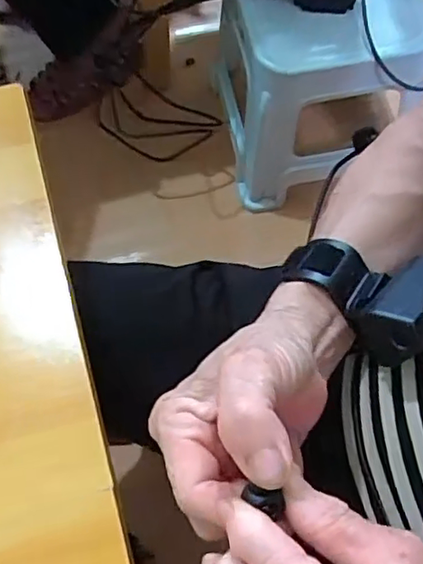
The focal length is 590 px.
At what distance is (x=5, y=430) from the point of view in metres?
0.349

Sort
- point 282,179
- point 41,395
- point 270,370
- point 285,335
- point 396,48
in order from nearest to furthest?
point 270,370
point 285,335
point 41,395
point 396,48
point 282,179

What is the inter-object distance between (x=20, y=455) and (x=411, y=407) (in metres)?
0.220

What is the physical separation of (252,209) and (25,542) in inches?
28.66

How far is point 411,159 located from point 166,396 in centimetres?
20.8

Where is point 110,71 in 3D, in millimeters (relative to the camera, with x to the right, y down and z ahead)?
(-171, -366, 1067)

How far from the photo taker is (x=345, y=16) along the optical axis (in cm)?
76.5

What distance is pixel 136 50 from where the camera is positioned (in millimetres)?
1082

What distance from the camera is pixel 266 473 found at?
22.3 centimetres

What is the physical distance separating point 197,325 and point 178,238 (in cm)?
54.0

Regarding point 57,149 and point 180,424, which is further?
point 57,149

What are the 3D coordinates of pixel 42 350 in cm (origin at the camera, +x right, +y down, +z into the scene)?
(-10.0, 4.2, 36.3)

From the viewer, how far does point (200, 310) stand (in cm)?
46.0

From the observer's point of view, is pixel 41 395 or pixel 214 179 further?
pixel 214 179

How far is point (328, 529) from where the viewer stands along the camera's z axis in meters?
0.224

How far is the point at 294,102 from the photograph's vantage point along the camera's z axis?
2.606ft

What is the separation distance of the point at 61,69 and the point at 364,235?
849 millimetres

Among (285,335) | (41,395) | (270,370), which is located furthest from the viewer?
(41,395)

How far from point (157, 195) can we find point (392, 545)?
0.836 metres

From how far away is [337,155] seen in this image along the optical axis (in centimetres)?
87.7

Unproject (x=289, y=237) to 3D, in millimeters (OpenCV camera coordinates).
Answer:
(130, -71, 960)

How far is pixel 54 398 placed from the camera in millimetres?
352

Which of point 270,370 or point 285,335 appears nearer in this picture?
point 270,370
